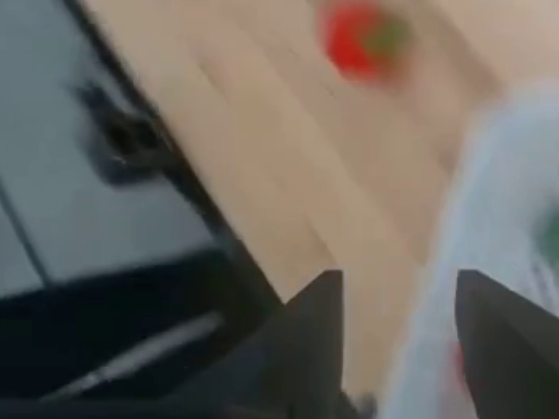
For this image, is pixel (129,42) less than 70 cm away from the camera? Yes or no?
Yes.

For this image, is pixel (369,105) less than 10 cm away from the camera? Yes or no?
No.

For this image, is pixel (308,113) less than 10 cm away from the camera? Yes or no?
No.

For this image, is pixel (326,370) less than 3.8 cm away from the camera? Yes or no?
No.

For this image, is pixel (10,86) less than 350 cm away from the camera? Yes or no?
Yes.

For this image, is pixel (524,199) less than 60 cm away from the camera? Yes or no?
Yes.

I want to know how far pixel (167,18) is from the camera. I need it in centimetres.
37.5 cm.

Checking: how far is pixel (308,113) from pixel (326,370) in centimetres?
24.6 cm.

